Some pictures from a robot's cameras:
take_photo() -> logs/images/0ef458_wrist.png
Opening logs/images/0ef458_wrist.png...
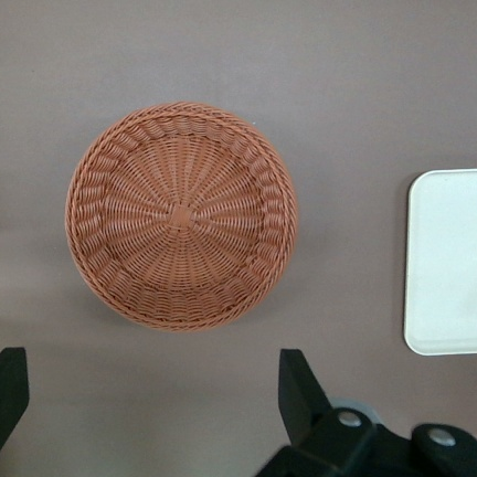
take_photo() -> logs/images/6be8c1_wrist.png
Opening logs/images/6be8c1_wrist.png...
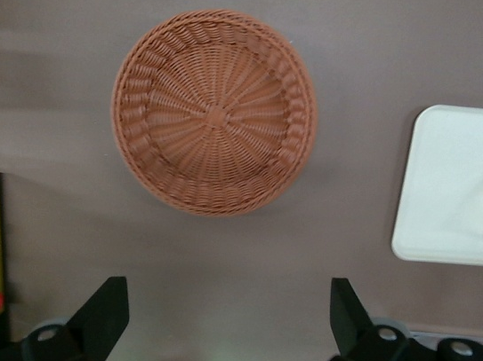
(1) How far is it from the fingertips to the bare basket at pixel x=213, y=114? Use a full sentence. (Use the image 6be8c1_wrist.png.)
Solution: The bare basket at pixel x=213, y=114 sits 0.395 m from the gripper's fingertips.
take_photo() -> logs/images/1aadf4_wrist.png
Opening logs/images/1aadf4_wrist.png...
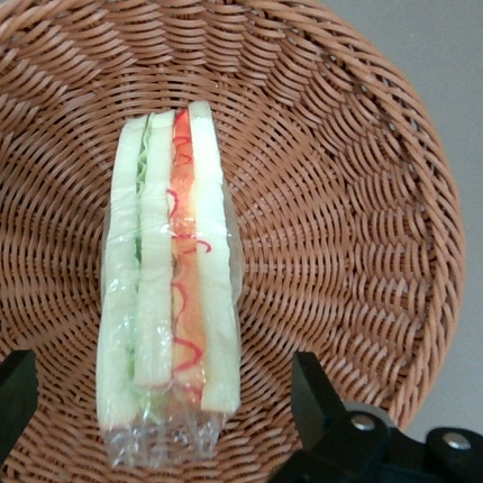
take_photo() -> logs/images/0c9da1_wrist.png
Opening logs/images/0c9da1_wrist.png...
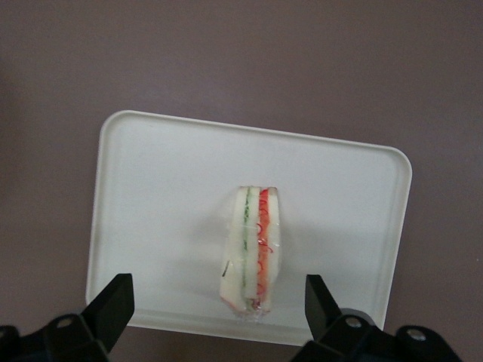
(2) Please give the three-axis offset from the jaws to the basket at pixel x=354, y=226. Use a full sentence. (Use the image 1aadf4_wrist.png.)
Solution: The TCP reaches the basket at pixel x=354, y=226 after a tool-frame translation of 0.102 m right, 0.033 m up and 0.093 m forward.
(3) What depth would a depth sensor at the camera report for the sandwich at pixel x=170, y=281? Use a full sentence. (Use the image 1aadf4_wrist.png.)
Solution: The camera's distance to the sandwich at pixel x=170, y=281 comes out to 0.162 m.
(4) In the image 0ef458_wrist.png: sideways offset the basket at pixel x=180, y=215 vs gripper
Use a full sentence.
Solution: The lateral move that lines the hand up with the basket at pixel x=180, y=215 is 0.004 m right.
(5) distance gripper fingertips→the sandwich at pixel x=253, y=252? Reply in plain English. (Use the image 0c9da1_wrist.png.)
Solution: Distance from the fingertips to the sandwich at pixel x=253, y=252: 0.134 m.
